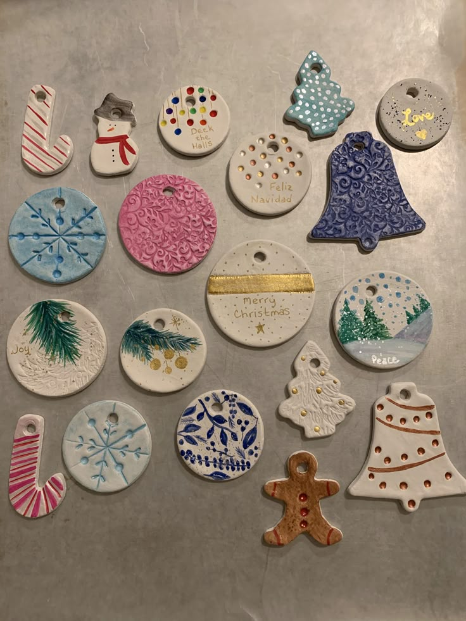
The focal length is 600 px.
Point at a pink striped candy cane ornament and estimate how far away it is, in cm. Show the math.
Pixel: (28, 472)
Endpoints: (25, 415), (38, 516)
Size in the image = sqrt((38 - 25)^2 + (516 - 415)^2) = 102 px
Actual size: about 7.1 cm
Distance = focal length * actual size / size in the image = 600 * 7.1 / 102 = 41.8 cm
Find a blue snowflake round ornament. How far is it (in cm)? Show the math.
Pixel: (57, 235)
Endpoints: (9, 245), (104, 224)
Size in the image = sqrt((104 - 9)^2 + (245 - 224)^2) = 97 px
Actual size: about 6.9 cm
Distance = focal length * actual size / size in the image = 600 * 6.9 / 97 = 42.7 cm
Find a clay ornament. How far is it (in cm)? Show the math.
Pixel: (365, 195)
Endpoints: (355, 133), (373, 249)
Size in the image = sqrt((373 - 355)^2 + (249 - 133)^2) = 117 px
Actual size: about 8.3 cm
Distance = focal length * actual size / size in the image = 600 * 8.3 / 117 = 42.6 cm
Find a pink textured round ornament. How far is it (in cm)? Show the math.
Pixel: (168, 223)
Endpoints: (141, 181), (194, 264)
Size in the image = sqrt((194 - 141)^2 + (264 - 181)^2) = 98 px
Actual size: about 6.9 cm
Distance = focal length * actual size / size in the image = 600 * 6.9 / 98 = 42.2 cm
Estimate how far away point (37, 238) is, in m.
0.421
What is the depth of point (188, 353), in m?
0.412
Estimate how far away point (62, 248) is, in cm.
42.0
